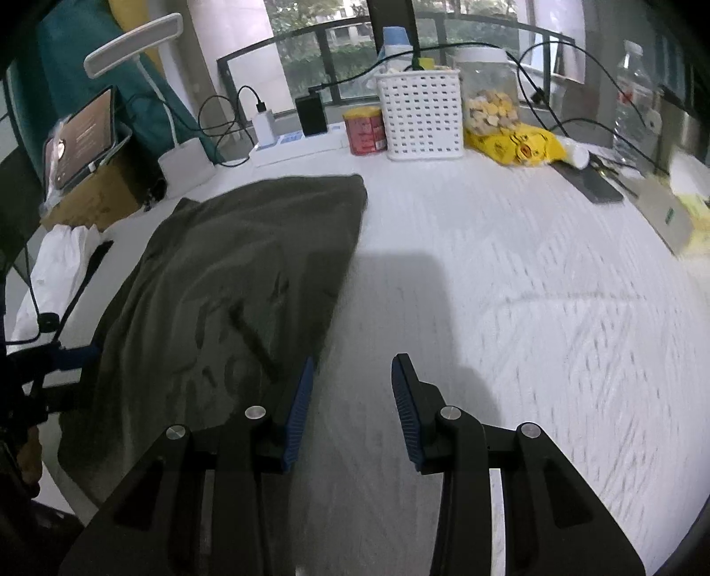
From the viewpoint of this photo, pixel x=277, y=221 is 0.223m away.
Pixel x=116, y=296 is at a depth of 0.209m.
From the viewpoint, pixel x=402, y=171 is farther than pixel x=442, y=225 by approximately 0.075m.
